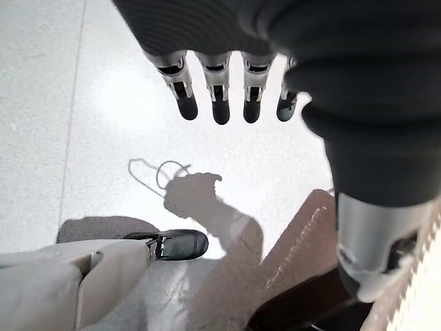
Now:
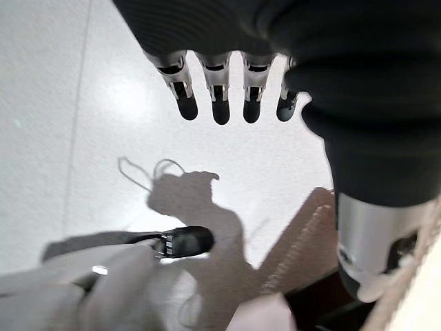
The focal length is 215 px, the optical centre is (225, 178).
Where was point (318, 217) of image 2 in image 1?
[316, 219]
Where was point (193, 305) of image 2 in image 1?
[186, 305]
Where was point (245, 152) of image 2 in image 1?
[241, 152]
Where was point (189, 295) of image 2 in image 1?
[182, 296]
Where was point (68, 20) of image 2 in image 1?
[63, 25]
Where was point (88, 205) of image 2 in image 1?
[83, 206]
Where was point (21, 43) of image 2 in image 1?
[17, 48]
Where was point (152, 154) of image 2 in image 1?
[147, 155]
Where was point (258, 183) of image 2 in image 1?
[254, 183]
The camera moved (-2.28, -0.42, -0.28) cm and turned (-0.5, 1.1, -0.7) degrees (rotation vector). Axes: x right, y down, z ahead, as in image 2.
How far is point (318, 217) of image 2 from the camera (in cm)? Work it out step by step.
Same point in image 1: (316, 219)
Lens distortion: small
Corrected for the turn = (316, 219) rotated by (0.5, -1.1, 0.7) degrees = (311, 218)
Shift in x = 311 - 318 = -7 px, too small to triangulate
Depth ~ 59.2 cm
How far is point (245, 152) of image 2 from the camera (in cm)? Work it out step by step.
Same point in image 1: (241, 152)
Lens distortion: small
Corrected for the turn = (241, 152) rotated by (0.5, -1.1, 0.7) degrees = (237, 150)
Shift in x = 237 - 245 = -8 px, too small to triangulate
Depth ~ 56.7 cm
